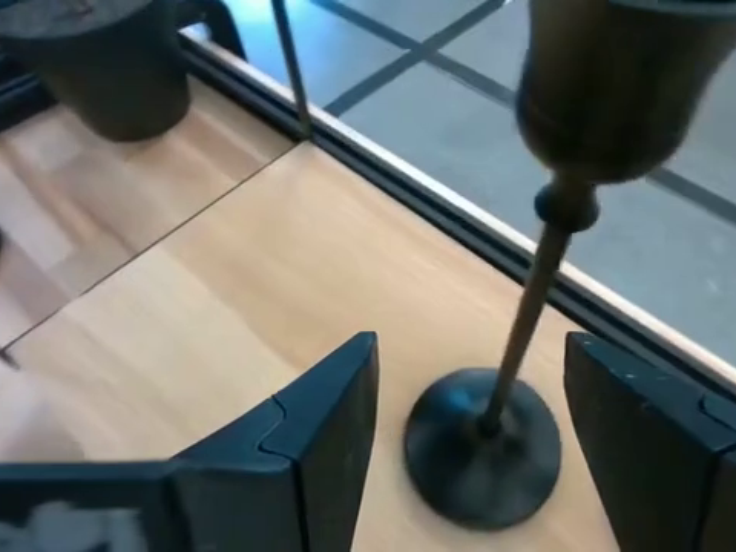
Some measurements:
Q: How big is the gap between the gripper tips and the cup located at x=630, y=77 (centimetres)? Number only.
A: 6.8
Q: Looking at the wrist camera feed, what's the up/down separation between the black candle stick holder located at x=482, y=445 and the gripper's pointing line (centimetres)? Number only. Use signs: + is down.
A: +8.7
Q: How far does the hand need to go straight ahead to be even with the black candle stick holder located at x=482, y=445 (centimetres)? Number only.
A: 7.9
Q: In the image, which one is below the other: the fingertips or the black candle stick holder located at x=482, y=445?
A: the black candle stick holder located at x=482, y=445
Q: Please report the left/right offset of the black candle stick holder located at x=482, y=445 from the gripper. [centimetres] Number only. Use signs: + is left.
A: -1.1
